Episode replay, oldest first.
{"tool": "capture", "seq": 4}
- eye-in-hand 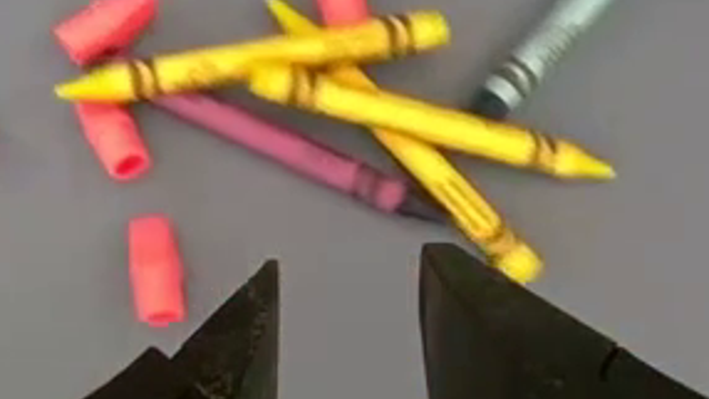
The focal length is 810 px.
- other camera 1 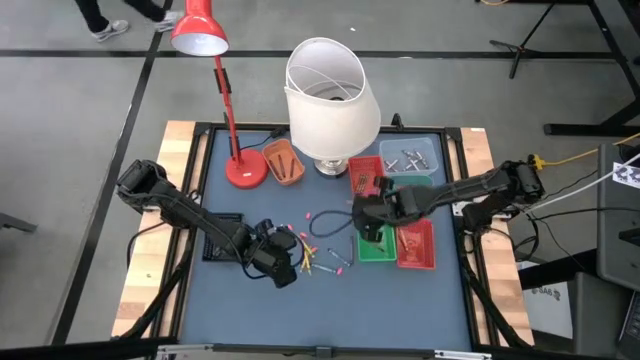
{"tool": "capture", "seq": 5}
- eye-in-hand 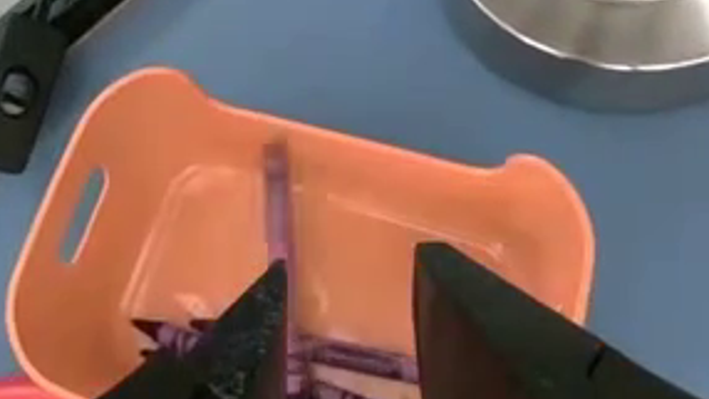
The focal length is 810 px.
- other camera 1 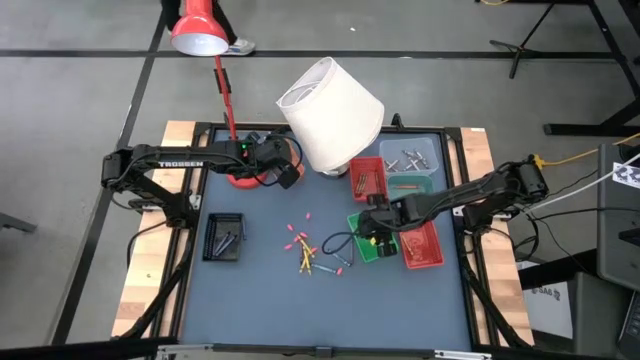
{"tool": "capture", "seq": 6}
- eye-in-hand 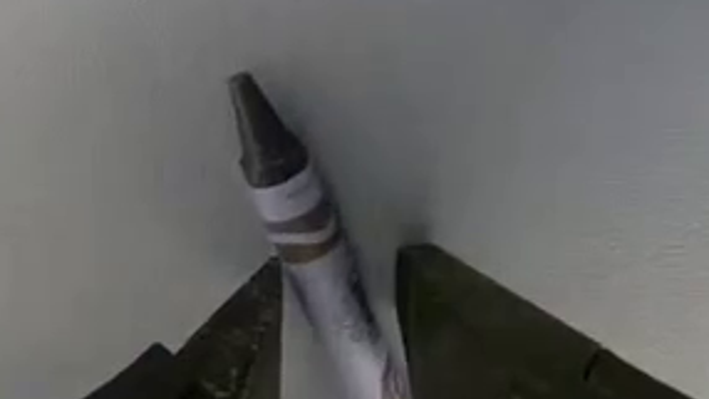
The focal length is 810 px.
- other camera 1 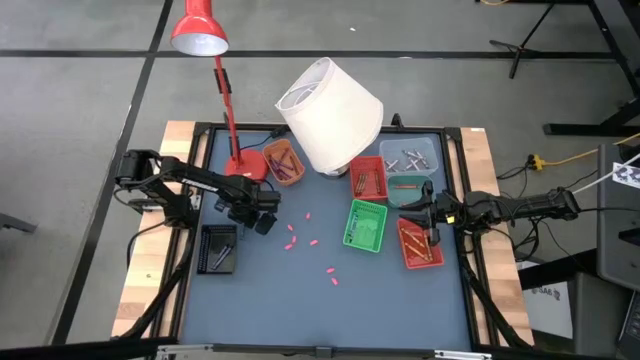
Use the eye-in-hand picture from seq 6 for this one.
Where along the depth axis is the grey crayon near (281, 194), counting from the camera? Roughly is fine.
10 cm
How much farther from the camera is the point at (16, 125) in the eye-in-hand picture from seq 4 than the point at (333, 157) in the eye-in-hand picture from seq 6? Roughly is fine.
9 cm
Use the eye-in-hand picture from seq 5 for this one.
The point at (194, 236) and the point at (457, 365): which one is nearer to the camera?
The point at (457, 365)
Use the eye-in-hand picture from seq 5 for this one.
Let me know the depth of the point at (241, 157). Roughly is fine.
28 cm
